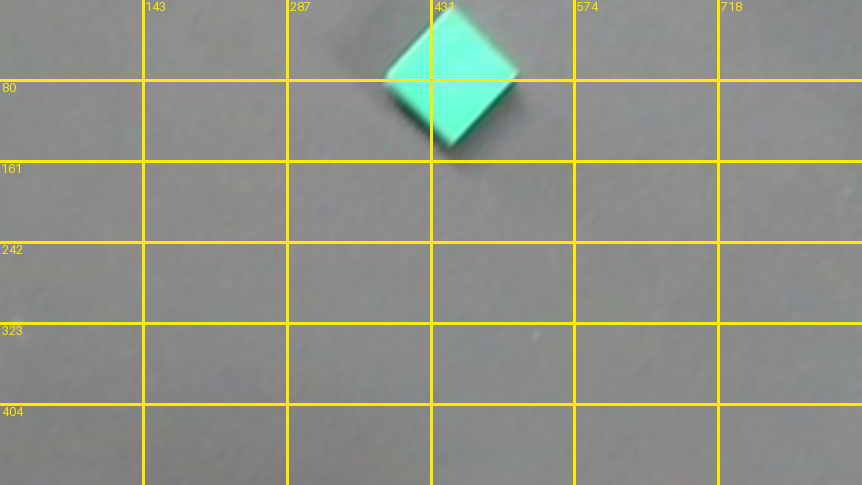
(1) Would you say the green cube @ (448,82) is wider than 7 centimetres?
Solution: no
